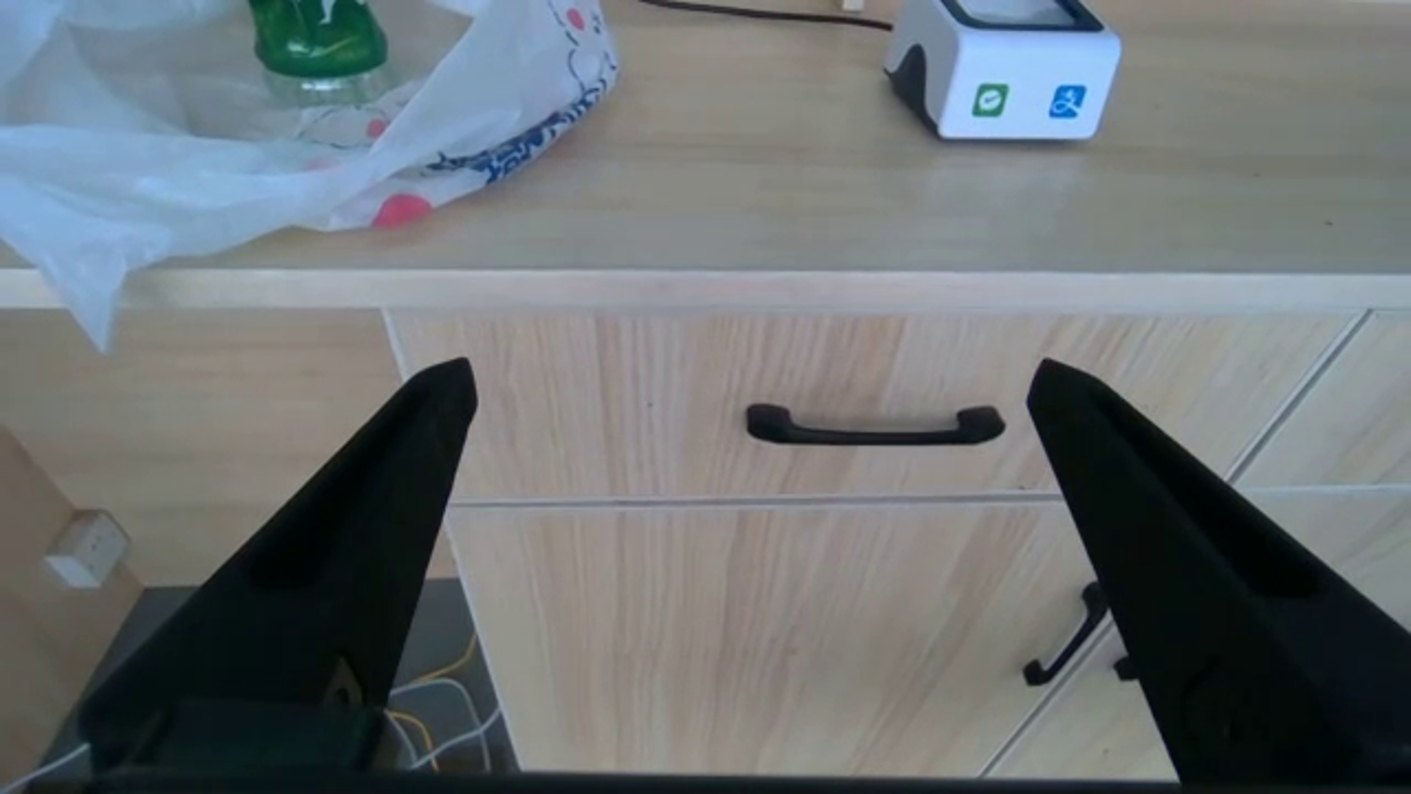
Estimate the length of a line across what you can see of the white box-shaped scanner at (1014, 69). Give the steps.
Actual span ≈ 13.0 cm
Opposite edges: (887, 69), (1116, 69)
Span in pixels = 1116 − 887 = 229 px
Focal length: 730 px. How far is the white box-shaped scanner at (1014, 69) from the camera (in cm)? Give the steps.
Depth = focal length × actual span ÷ span in pixels = 730 × 13.0 ÷ 229 = 41.4 cm
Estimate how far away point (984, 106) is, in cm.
40.0
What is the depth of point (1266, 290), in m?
0.332
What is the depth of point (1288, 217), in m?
0.372
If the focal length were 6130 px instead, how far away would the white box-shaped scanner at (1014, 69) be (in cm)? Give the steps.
Depth = focal length × actual span ÷ span in pixels = 6130 × 13.0 ÷ 229 = 348.0 cm
